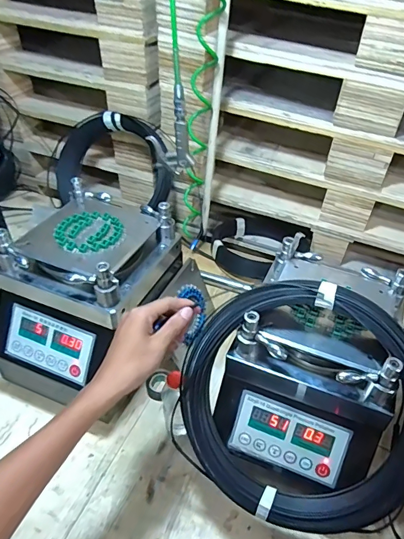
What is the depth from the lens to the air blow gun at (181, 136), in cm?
78.1
